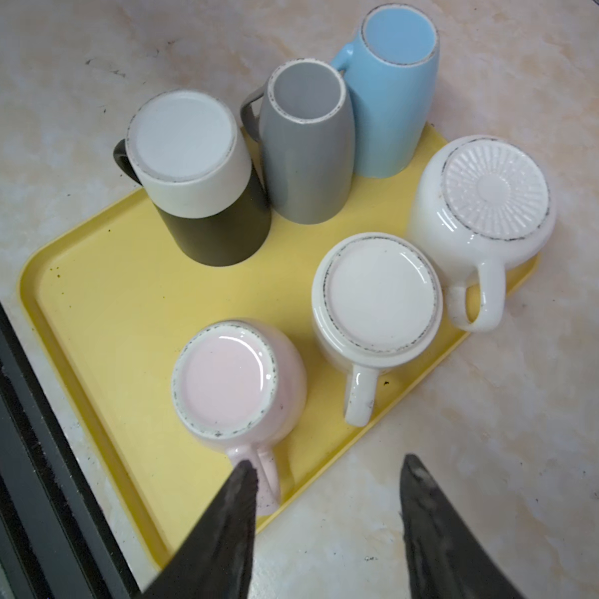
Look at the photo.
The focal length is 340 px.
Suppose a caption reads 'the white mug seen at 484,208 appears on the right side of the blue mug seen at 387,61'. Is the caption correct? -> yes
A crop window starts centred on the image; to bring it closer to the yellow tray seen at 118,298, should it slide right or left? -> left
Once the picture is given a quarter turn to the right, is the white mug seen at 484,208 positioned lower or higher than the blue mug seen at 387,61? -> lower
